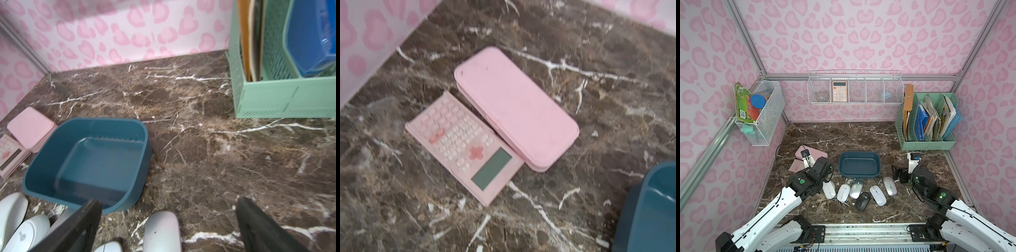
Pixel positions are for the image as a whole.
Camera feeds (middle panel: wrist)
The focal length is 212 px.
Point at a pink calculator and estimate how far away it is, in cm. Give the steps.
Position in the image: (462, 147)
Endpoints: (426, 108), (505, 184)
Size in the image = √((505 - 426)² + (184 - 108)²) = 110 px
Actual size ≈ 15.9 cm
Distance from the camera = focal length × actual size / size in the image = 212 × 15.9 / 110 = 30.6 cm
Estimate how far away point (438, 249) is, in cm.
25.9
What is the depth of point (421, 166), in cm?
29.6
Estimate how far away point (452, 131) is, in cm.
30.2
